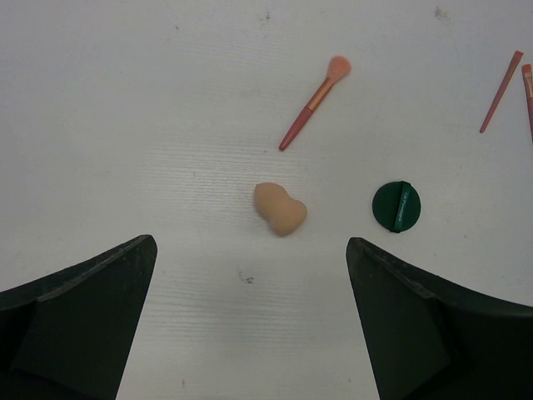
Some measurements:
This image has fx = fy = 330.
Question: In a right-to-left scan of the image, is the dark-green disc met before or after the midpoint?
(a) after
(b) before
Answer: b

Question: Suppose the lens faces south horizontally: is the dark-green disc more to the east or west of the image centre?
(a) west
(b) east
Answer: a

